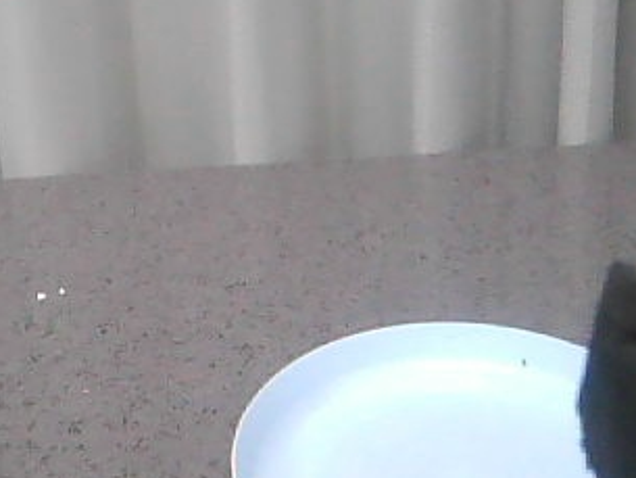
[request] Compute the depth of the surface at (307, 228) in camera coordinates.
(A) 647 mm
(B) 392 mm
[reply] (A)
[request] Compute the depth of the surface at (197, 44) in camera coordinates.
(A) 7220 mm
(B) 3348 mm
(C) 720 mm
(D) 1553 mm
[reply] (C)
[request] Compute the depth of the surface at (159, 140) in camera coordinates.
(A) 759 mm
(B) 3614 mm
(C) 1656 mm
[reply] (A)
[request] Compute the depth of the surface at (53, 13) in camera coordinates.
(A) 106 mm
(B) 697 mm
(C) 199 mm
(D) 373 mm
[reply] (B)
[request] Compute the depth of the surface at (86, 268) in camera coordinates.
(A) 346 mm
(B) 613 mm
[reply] (B)
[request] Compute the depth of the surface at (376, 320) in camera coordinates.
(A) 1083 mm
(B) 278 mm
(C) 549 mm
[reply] (C)
